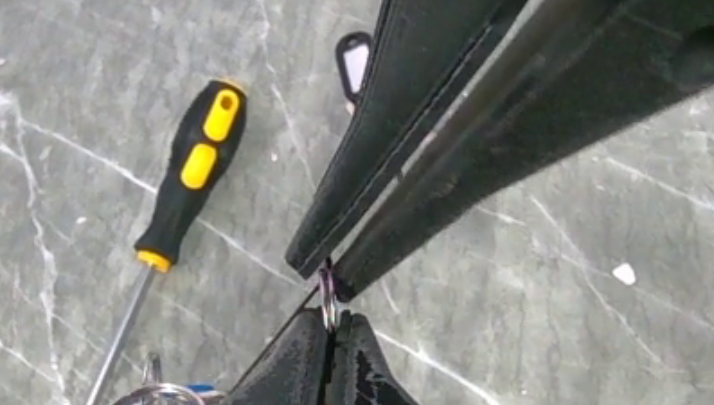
Q1. Is the spot at pixel (470, 333) more in the foreground than the spot at pixel (105, 15)? Yes or no?
A1. Yes

Q2. At what distance from the camera does the spot at pixel (286, 121) appear, in cm? No need to be exact.
A2. 42 cm

Q3. Under 48 cm from the camera, the spot at pixel (241, 333)? Yes or no?
A3. Yes

